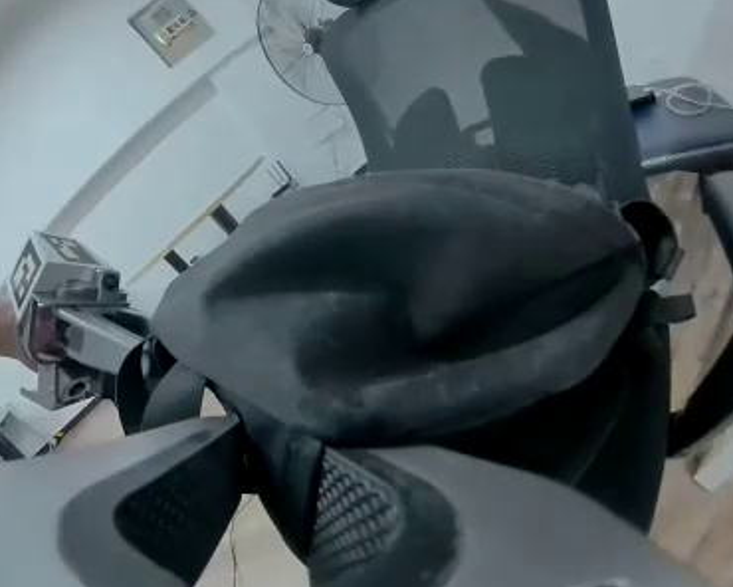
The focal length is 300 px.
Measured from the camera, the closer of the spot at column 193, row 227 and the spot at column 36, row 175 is the spot at column 193, row 227.
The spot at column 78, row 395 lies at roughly 0.6 feet from the camera.
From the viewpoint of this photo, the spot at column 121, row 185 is 5.4 feet away.
